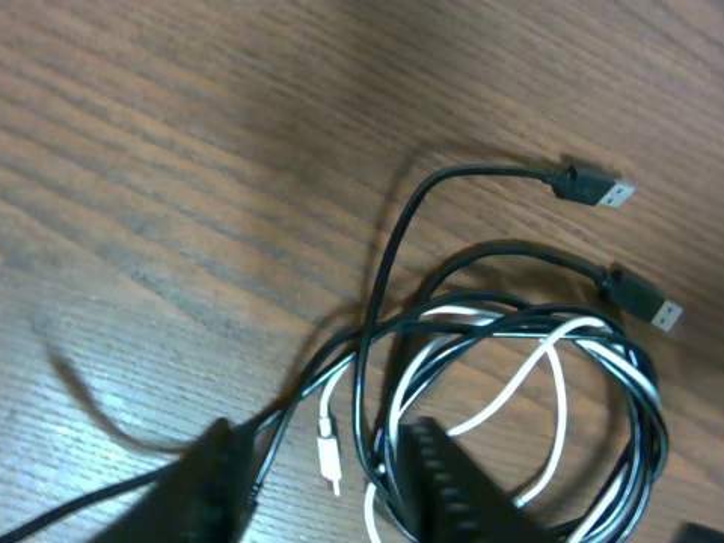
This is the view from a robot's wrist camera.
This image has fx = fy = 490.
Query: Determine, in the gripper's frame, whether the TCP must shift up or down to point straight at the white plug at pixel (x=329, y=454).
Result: down
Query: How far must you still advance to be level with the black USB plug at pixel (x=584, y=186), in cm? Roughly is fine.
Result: 15 cm
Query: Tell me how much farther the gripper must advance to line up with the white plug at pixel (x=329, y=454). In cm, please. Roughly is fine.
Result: 8 cm
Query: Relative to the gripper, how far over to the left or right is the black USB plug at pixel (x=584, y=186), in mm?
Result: 117 mm to the right
